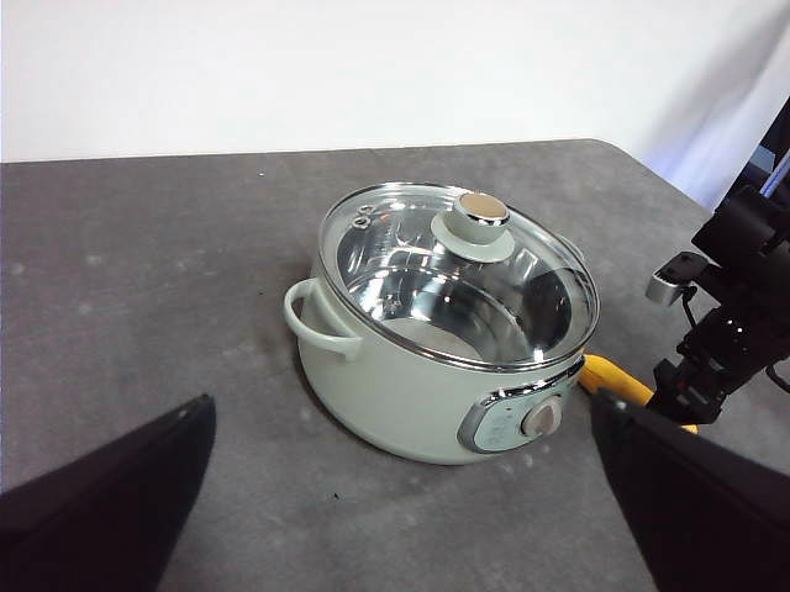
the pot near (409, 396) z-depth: 402 mm
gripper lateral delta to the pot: right 4 mm
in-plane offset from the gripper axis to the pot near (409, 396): right 4 mm, down 136 mm
